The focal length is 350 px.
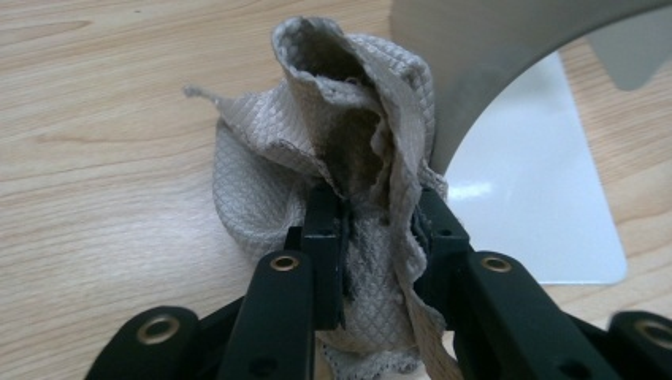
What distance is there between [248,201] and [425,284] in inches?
2.35

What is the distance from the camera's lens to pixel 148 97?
0.144 metres

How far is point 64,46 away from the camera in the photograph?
0.150 metres

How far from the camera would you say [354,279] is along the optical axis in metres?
0.086

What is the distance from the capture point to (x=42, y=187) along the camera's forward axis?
125mm

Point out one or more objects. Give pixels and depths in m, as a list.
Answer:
- bunched grey cloth (333,167): 0.095 m

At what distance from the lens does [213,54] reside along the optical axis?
0.511 ft

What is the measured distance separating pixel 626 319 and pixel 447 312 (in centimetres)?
3.2

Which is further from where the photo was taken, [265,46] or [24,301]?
[265,46]

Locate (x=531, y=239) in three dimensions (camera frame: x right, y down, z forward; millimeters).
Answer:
(77, 19, 135)

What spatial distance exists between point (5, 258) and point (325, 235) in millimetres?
115

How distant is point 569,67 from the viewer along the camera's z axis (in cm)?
17.4

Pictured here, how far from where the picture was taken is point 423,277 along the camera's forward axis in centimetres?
7.7

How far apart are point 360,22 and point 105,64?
0.389 feet

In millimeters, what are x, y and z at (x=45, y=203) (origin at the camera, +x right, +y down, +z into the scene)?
(-105, 5, 123)

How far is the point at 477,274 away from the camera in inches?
2.65

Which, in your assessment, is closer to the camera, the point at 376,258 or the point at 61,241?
the point at 376,258

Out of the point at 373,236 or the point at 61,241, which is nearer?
the point at 373,236
